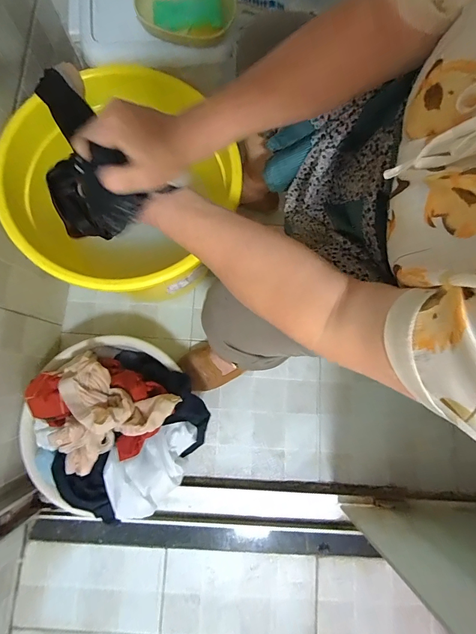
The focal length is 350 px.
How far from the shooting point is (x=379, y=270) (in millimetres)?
395

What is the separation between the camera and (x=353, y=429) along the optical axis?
0.783m

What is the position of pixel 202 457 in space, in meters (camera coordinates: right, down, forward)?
(-0.076, 0.297, 0.746)

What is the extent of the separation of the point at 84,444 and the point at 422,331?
1.799ft

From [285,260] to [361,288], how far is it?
72 mm

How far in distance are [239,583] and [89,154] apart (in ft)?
2.621

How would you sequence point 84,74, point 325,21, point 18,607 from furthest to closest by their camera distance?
point 18,607 → point 84,74 → point 325,21

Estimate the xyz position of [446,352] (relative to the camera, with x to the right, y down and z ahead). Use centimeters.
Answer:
(11.9, 1.9, 20.3)

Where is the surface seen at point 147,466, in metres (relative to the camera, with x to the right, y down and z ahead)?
(-0.152, 0.248, 0.584)

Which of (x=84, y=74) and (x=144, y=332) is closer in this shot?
(x=84, y=74)

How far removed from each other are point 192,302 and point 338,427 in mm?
436

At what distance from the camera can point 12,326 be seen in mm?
605

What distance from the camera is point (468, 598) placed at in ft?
1.454

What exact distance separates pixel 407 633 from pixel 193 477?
51.8 centimetres

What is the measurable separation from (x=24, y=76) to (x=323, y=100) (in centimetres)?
55.2

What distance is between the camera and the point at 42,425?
63.8 centimetres

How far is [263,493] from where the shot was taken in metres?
0.735

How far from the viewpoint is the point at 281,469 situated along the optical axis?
2.522 feet

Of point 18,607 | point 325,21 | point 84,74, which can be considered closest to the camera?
point 325,21

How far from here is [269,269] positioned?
31.3 cm

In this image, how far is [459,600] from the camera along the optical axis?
1.443ft

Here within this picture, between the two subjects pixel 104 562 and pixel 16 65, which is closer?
pixel 16 65

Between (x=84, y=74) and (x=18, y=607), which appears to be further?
(x=18, y=607)
